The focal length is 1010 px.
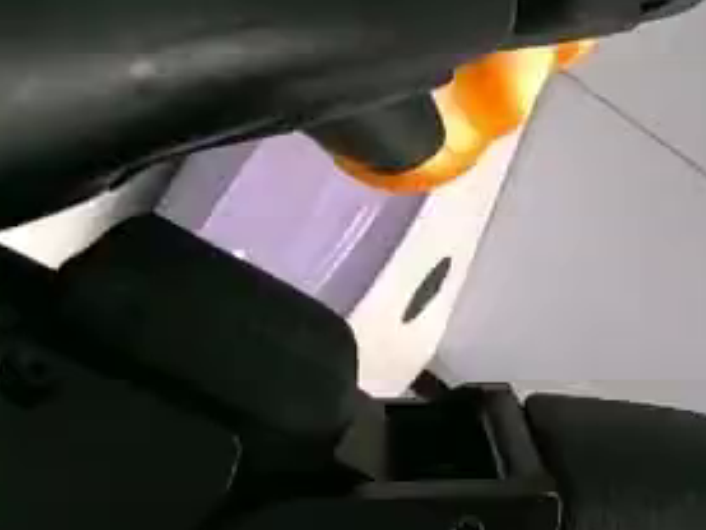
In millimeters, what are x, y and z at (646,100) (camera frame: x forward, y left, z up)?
(575, -171, 97)

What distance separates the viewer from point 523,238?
0.714m

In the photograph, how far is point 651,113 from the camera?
57.9 centimetres

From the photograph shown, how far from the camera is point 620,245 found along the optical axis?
2.155ft

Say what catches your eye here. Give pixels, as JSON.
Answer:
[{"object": "bread", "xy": [495, 95]}]

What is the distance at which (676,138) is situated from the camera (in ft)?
1.891

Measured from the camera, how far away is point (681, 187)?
23.35 inches

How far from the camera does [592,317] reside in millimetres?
714

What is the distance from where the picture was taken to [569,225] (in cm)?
67.8

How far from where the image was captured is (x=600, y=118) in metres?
0.607
